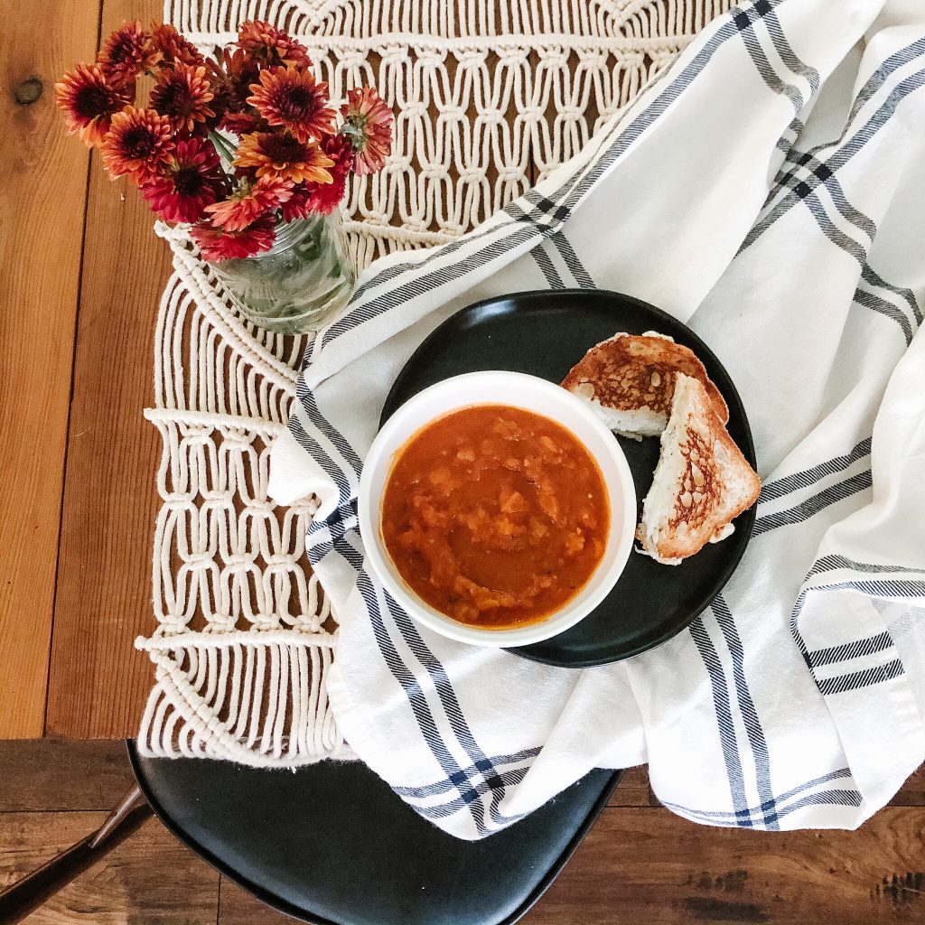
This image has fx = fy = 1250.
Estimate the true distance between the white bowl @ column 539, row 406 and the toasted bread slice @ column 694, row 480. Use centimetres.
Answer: ~9.7 centimetres
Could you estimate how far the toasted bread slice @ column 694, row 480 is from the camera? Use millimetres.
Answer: Its depth is about 707 millimetres.
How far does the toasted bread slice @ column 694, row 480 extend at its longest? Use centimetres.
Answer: Roughly 10.4 centimetres at its longest.
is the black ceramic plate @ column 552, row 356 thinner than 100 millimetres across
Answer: no
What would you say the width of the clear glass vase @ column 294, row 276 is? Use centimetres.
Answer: I'd say 7.0 centimetres.
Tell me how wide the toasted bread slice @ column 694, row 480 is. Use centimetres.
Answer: The toasted bread slice @ column 694, row 480: about 6.0 centimetres.
